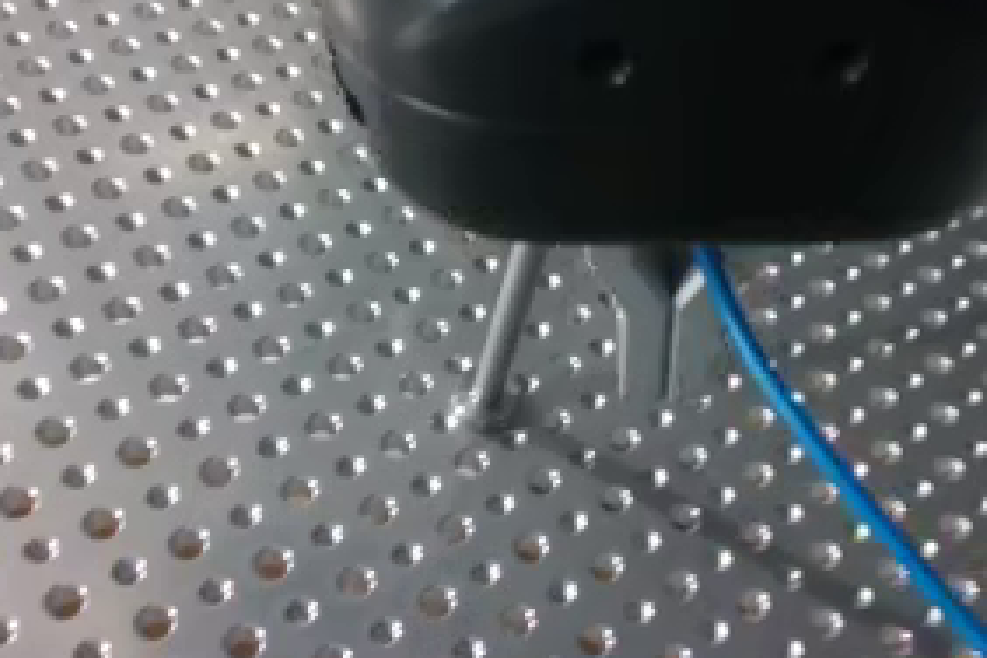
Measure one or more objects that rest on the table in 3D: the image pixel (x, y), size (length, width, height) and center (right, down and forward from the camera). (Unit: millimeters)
- gray metal rod: [512, 306], [9, 5, 68], [2, 3, 270] mm

